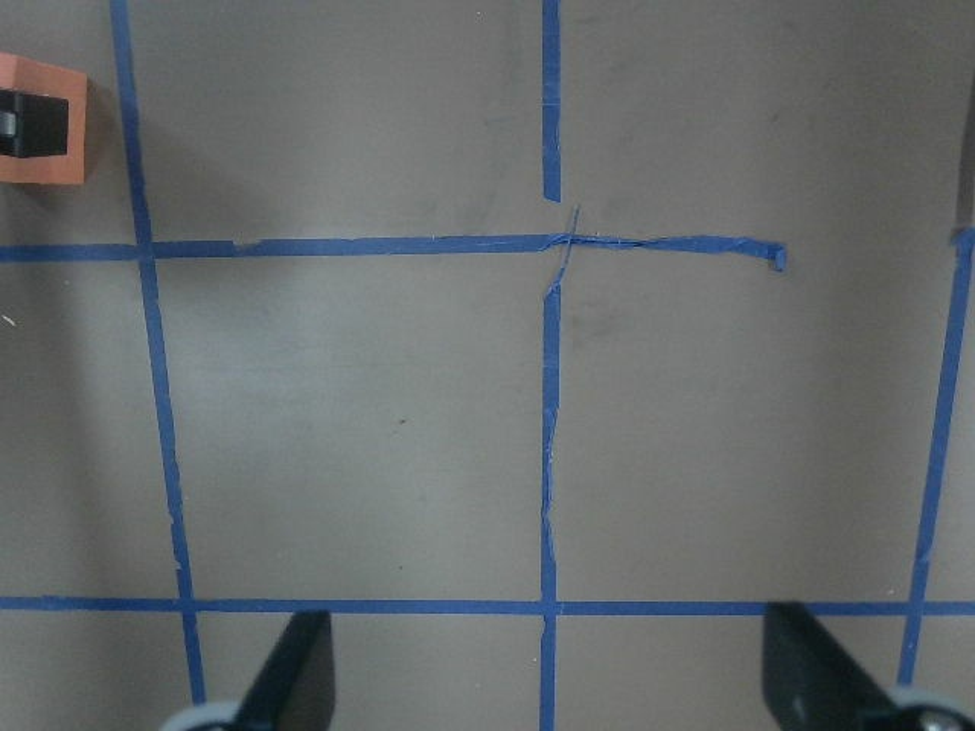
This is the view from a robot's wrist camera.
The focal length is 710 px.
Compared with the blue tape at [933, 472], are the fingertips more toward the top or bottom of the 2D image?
bottom

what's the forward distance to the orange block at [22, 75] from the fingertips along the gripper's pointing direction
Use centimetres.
20.7 cm

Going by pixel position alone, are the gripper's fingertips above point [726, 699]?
yes

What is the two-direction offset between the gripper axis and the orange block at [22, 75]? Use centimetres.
24.7 cm left, 18.3 cm up

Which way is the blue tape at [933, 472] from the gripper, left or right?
right

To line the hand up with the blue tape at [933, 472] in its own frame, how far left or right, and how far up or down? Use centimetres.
26.0 cm right, 3.6 cm down

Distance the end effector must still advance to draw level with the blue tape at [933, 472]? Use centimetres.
27.7 cm

